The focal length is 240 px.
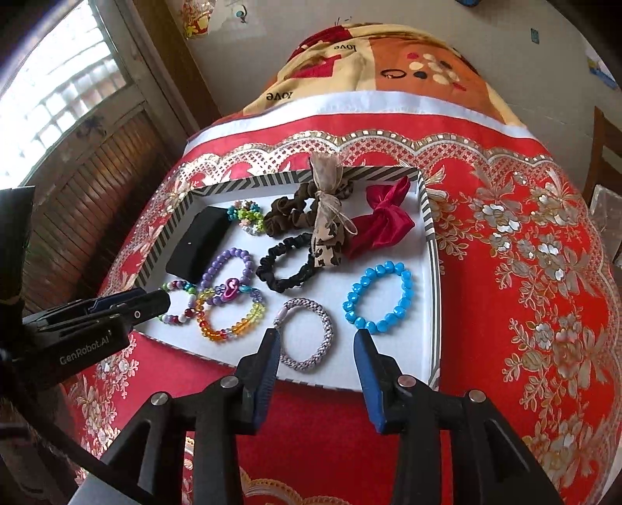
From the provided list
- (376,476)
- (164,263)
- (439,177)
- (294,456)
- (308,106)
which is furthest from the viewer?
(308,106)

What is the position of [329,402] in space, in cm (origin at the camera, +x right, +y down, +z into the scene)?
(1.2, 9.8, 16.6)

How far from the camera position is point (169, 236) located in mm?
299

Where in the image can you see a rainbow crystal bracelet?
(233, 330)

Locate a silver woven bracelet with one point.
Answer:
(311,361)

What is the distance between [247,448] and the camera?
0.16 m

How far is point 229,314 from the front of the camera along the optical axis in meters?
0.23

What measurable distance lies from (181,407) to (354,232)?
18.4cm

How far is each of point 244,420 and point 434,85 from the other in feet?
1.59

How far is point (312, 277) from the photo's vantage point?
0.753ft

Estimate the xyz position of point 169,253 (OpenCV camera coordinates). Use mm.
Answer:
(-205, -31, 298)

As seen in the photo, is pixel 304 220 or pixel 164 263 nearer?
pixel 304 220

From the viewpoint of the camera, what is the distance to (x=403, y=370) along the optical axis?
165 millimetres

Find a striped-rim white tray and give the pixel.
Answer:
[424, 202]

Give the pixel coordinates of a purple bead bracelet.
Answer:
[223, 257]

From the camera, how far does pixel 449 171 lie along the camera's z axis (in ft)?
0.84

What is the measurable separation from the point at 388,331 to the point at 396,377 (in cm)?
10.9

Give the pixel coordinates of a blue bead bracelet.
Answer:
(388, 272)

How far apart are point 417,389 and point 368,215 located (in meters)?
0.19

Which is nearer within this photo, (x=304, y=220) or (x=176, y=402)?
(x=176, y=402)

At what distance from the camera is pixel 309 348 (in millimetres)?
194

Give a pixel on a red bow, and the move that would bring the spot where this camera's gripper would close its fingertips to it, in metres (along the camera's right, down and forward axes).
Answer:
(381, 221), offset (0.065, -0.088, 0.090)

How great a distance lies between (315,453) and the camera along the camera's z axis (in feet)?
0.48
